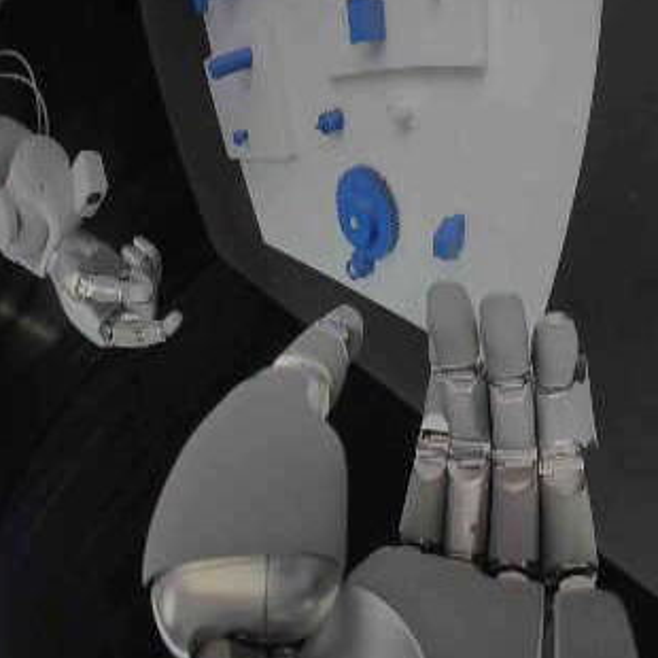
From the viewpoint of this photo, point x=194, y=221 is 116.6 centimetres away.
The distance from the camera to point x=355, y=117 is 18.9 centimetres.
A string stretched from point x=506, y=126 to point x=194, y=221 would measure 127.5 centimetres.
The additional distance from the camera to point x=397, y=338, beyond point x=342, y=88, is 10.7 centimetres.
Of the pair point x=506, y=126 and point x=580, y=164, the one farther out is point x=506, y=126.
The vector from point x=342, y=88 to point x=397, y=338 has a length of 19.2 centimetres.
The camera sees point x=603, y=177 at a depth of 8.6 centimetres.
